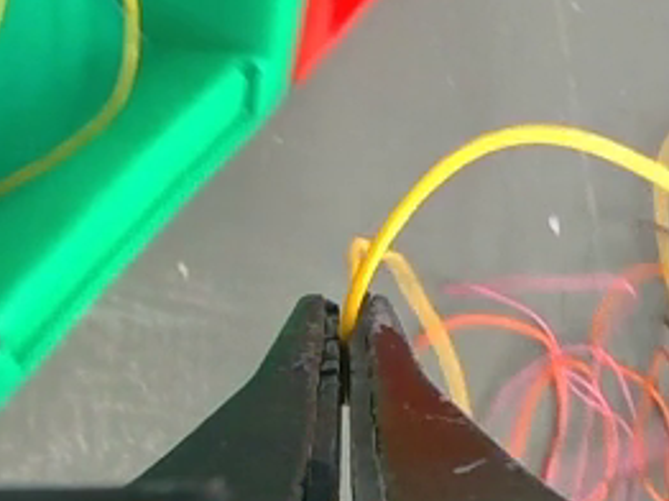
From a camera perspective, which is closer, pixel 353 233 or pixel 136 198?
pixel 136 198

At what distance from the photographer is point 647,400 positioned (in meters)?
0.445

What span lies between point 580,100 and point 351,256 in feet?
0.439

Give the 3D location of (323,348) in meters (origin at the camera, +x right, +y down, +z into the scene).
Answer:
(-0.001, 0.012, 0.121)

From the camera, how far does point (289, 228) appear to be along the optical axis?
322 millimetres

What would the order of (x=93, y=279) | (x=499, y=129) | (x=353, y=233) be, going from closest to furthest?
(x=93, y=279)
(x=353, y=233)
(x=499, y=129)

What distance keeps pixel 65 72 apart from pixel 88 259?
0.196ft

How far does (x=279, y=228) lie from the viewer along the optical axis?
32.0 centimetres

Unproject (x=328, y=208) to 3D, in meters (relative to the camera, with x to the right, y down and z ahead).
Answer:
(-0.002, -0.014, 0.332)

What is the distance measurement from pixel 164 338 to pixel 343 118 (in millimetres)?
95

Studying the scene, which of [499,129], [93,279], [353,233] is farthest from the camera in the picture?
[499,129]

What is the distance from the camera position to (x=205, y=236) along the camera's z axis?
0.996ft

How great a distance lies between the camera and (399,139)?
348 mm

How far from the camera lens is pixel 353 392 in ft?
0.352

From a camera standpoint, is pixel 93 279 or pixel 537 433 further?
pixel 537 433

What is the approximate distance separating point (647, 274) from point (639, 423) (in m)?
0.065

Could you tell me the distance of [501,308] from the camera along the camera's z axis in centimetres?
38.4

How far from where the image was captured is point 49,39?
0.263 meters

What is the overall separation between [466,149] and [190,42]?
0.115 meters

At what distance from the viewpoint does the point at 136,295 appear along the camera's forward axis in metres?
0.291

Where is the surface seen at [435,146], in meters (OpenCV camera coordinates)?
(0.036, -0.038, 0.359)

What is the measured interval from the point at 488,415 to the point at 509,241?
67 mm
